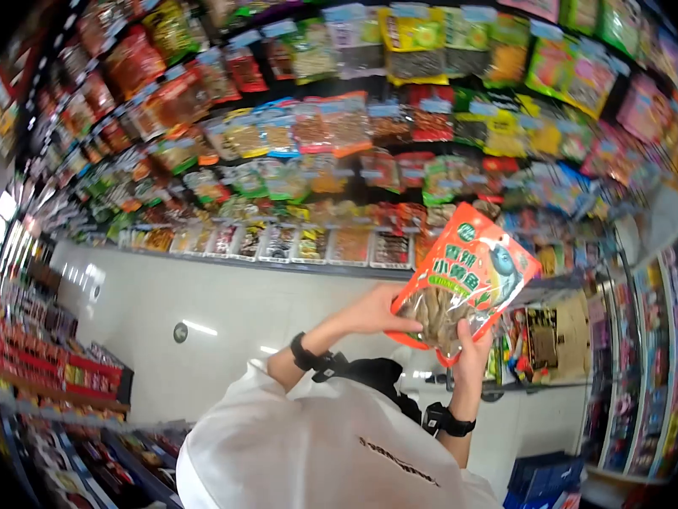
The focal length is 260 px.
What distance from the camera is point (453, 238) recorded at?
35.8 cm

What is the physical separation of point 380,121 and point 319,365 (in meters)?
0.786

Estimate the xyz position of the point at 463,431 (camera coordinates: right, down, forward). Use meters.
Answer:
(0.218, 0.312, 0.342)

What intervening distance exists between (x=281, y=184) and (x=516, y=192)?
1.120 metres

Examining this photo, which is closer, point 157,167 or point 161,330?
point 157,167

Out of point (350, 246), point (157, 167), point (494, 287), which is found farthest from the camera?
point (350, 246)

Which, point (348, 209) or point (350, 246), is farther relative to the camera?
point (350, 246)

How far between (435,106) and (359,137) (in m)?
0.336

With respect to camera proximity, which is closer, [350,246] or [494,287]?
[494,287]

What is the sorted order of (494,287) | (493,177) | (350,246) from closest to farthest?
(494,287)
(493,177)
(350,246)

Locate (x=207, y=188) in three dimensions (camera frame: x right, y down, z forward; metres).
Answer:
(-0.746, -0.372, 1.312)

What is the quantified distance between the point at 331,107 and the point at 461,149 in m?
0.542

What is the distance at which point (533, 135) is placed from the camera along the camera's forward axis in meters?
0.668

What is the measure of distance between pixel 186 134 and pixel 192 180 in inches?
13.43

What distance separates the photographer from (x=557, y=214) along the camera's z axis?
0.973 m

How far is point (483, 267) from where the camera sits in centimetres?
34.5

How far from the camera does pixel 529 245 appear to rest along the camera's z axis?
139.7 cm

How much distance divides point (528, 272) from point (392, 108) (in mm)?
692

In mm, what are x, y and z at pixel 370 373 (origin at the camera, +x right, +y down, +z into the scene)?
(119, 450, 908)

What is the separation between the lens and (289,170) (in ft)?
3.621

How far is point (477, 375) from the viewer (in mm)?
345

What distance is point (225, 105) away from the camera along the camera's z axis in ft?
3.147

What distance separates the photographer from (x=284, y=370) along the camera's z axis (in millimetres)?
397
